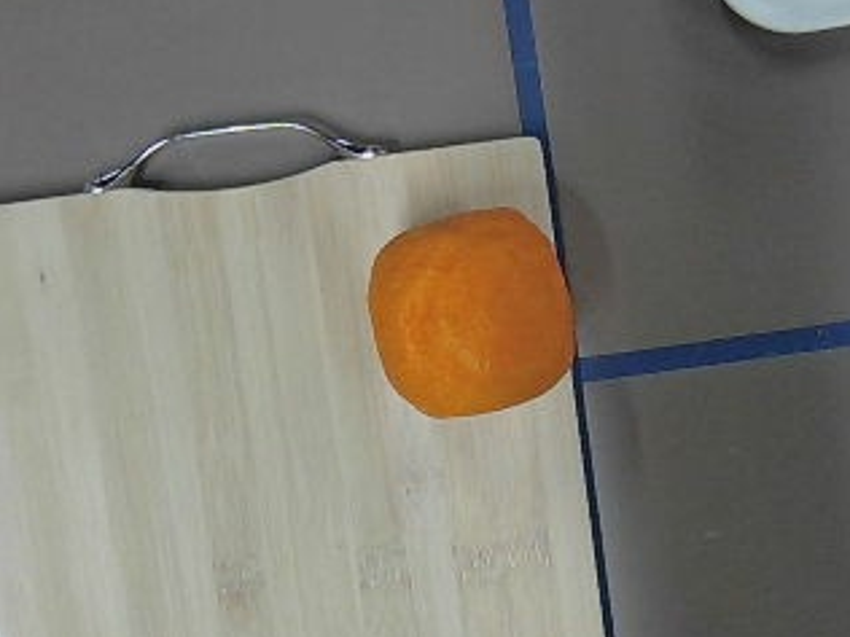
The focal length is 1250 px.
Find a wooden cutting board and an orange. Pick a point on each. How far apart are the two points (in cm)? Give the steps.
Wooden cutting board: at (235, 538), depth ~ 49.2 cm
Orange: at (469, 294), depth ~ 40.9 cm
Gap across the image ~ 13.5 cm
Depth gap = 49.2 - 40.9 = 8.3 cm
Total distance = sqrt(gap across the image**2 + depth gap**2) = sqrt(13.5**2 + 8.3**2) = 15.8 cm
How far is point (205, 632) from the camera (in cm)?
49.7
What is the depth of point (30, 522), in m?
0.494
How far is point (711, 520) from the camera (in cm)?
50.1
